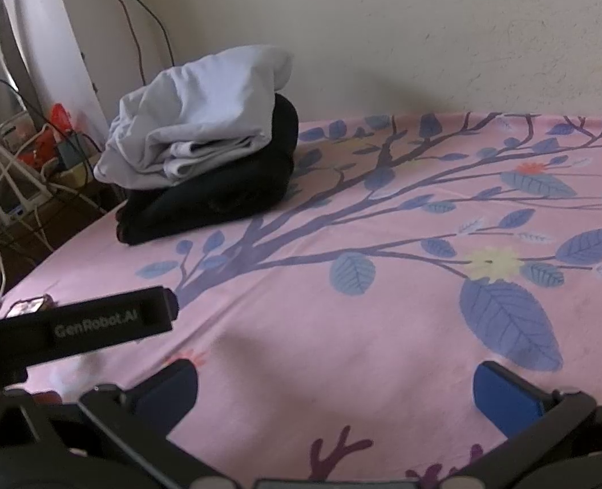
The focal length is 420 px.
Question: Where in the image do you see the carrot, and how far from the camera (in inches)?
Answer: I'd need a view that shows the carrot, and this one doesn't.

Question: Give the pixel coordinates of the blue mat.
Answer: The camera can't see the blue mat from here.

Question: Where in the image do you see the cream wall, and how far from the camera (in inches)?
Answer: (497,25), 14.5 in

